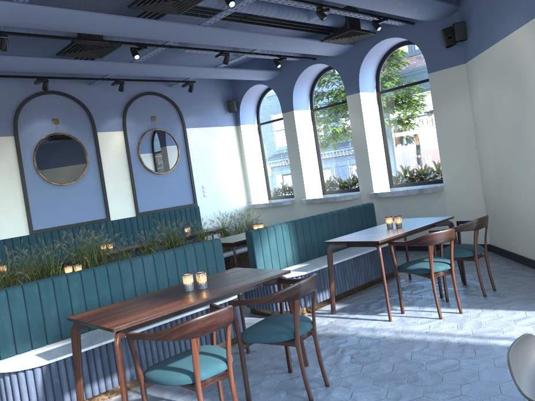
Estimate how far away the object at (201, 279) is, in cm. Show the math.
Opposite edges: (200, 271), (203, 289)
Real size ≈ 13.0 cm
Apparent size = √((203 - 200)² + (289 - 271)²) = 18 px
Focal length ≈ 510 px
Distance = focal length · real size / apparent size = 510 · 13.0 / 18 = 368.3 cm
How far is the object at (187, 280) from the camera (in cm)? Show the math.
Opposite edges: (187, 273), (190, 291)
Real size ≈ 13.3 cm
Apparent size = √((190 - 187)² + (291 - 273)²) = 18 px
Distance = focal length · real size / apparent size = 510 · 13.3 / 18 = 376.8 cm
